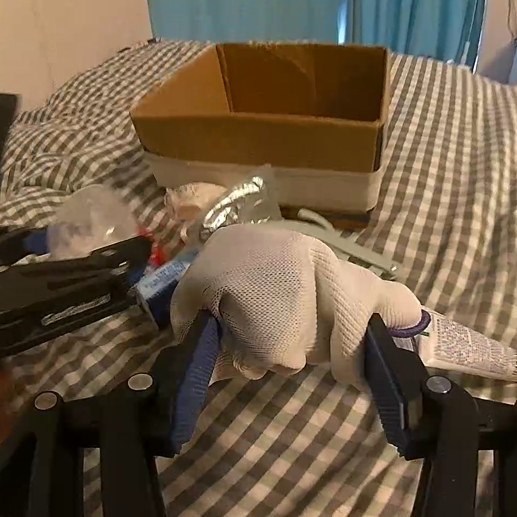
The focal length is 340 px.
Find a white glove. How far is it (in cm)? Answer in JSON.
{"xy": [291, 304], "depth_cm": 10.4}
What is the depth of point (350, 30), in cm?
199.3
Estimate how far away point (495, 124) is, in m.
0.379
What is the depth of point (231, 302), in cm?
10.5
